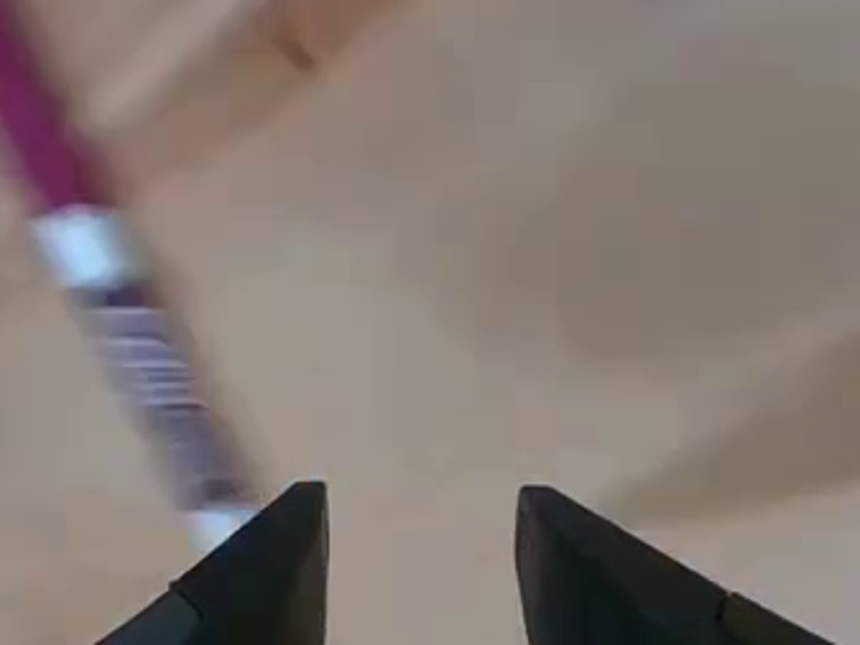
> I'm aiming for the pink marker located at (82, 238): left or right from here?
Left
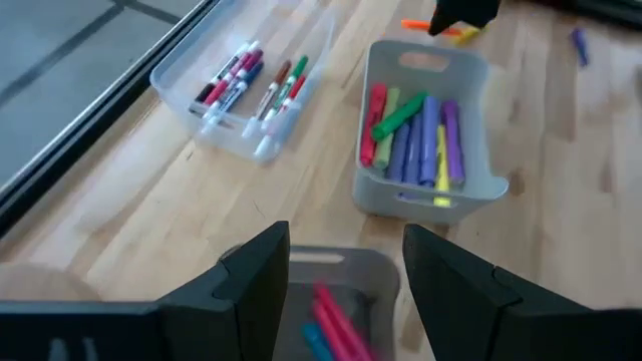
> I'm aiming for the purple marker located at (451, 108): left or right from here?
Right
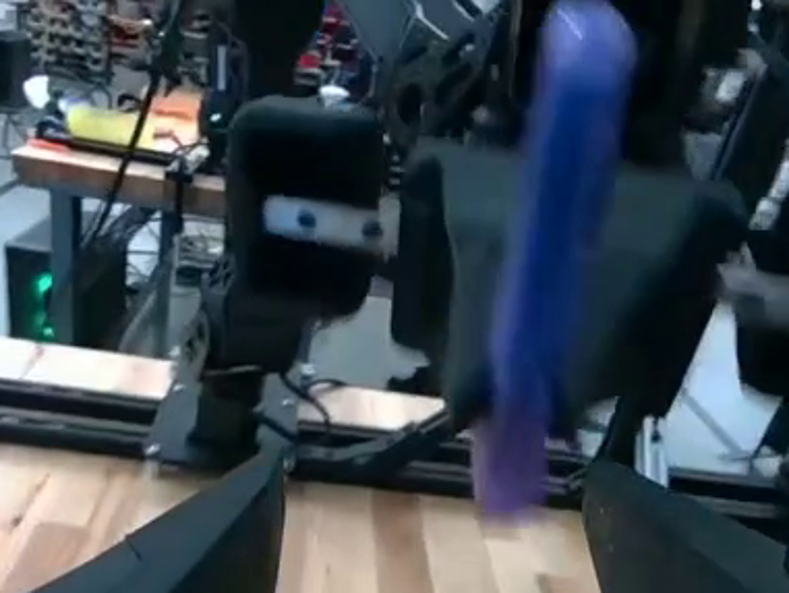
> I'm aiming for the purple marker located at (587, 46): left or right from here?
Right
